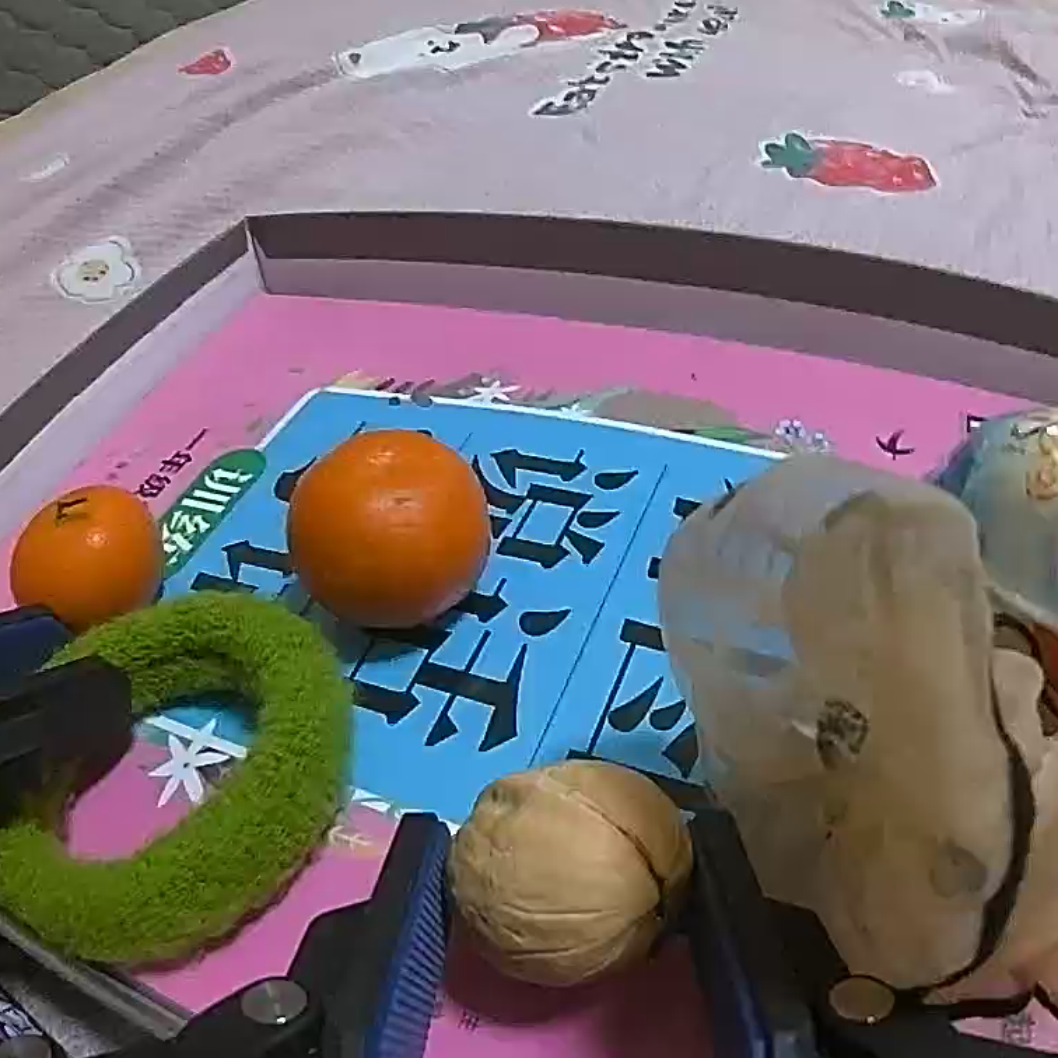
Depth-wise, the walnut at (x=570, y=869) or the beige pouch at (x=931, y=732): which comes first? beige pouch
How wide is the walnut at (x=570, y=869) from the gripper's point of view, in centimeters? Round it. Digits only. 3
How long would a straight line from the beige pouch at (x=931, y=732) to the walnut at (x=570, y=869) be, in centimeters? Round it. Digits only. 5
